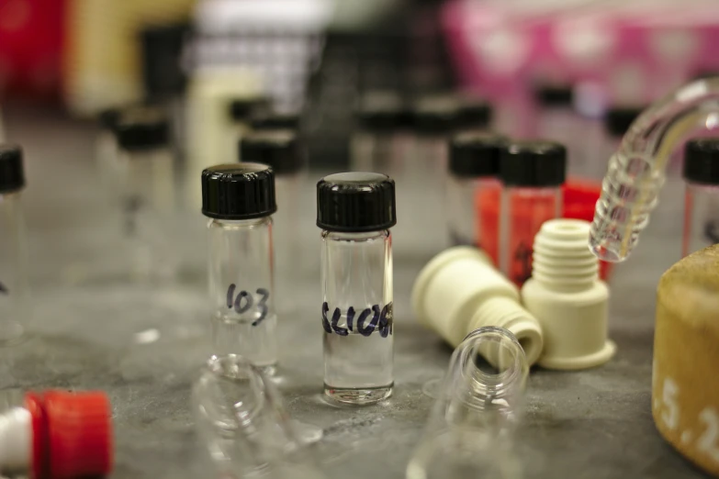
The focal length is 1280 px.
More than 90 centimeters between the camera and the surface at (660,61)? no
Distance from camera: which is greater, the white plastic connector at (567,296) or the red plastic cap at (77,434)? the white plastic connector
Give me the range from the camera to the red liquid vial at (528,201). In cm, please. 31.5 centimeters
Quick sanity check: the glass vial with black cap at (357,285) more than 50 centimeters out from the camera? no
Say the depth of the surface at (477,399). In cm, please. 27.0 centimeters
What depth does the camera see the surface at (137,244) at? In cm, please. 39.0 centimeters
